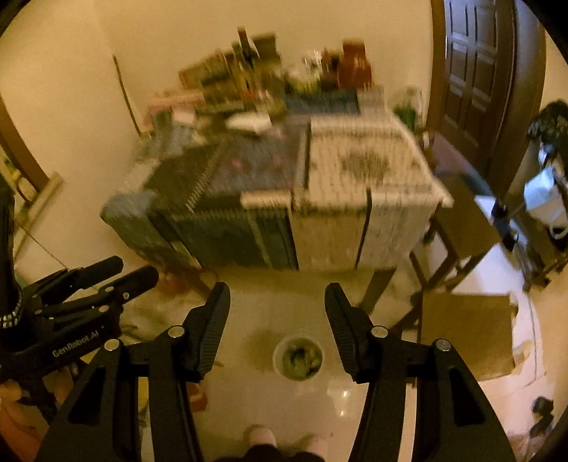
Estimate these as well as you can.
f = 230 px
Calculate the distance from the surface at (213, 107) to the surface at (394, 225).
A) 23.1 in B) 41.1 in
A
How far apart are the surface at (292, 267) and the surface at (303, 359) in real space, point to point?
A) 32.0 in B) 18.4 in
B
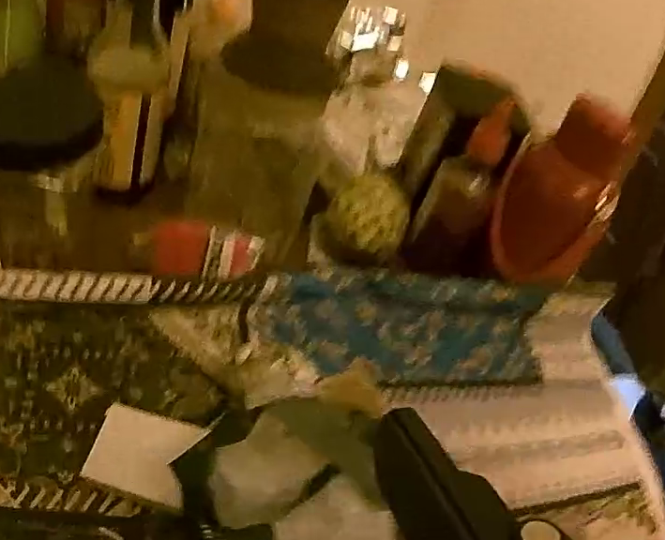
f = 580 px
Calculate the distance from the surface at (121, 202) to the surface at (63, 457).
A) 8.8 in B) 4.4 in
A
How far apart are the surface at (379, 289) and the surface at (73, 108) in real space, point to point?
A) 6.7 in B) 10.3 in
B
